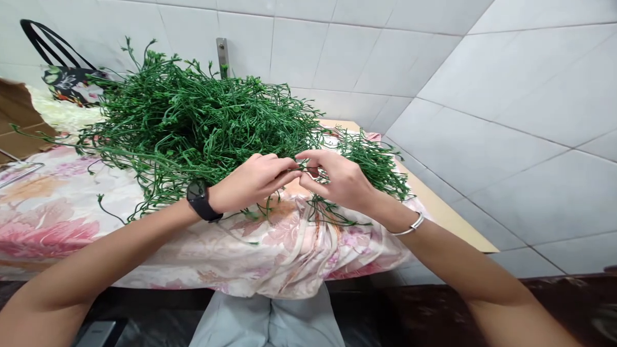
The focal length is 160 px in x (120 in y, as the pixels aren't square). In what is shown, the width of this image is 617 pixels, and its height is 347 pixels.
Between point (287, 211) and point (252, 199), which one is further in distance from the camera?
point (287, 211)

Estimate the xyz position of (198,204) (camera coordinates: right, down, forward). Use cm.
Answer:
(-11.2, 4.2, 14.6)

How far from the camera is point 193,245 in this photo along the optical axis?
7.13 inches

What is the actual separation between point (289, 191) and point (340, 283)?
3.313 ft

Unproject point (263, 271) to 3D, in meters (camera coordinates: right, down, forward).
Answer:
(-0.073, 0.212, 0.255)

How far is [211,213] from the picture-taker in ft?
0.509

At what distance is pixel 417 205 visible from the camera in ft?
1.133

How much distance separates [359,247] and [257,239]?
136mm

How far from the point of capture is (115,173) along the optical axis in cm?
23.3

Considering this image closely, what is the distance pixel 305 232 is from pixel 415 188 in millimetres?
288

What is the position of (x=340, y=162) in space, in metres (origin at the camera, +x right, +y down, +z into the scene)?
(0.033, -0.016, 0.188)

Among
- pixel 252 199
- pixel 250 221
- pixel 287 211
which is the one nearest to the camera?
pixel 252 199

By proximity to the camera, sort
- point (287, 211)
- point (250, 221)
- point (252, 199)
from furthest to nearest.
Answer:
point (287, 211) > point (250, 221) > point (252, 199)

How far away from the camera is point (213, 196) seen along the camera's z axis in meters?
0.157

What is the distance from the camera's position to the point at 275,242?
211 millimetres

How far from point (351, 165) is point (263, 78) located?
565 millimetres

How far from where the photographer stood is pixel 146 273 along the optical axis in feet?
0.916

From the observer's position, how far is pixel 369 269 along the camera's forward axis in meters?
0.299

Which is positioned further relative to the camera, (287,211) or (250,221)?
(287,211)

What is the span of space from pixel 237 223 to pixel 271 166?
0.412 feet

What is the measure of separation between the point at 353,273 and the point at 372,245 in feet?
0.427

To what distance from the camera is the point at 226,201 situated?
158mm
